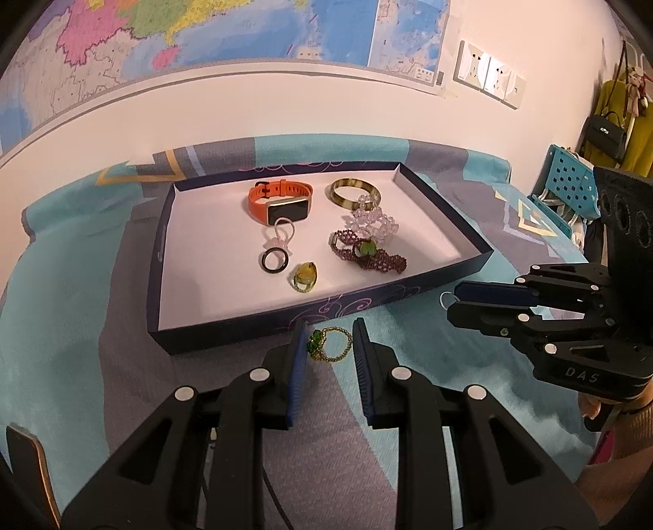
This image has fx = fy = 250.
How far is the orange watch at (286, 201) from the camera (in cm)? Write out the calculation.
Actual size ≈ 6.3 cm
Edges: (247, 206), (311, 199)
Size in the image = sqrt((311 - 247)^2 + (206 - 199)^2) = 64 px
Distance from the camera = focal length * actual size / size in the image = 250 * 6.3 / 64 = 24.6 cm
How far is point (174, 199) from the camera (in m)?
0.228
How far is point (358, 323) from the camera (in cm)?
11.5
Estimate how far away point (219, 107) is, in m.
0.260
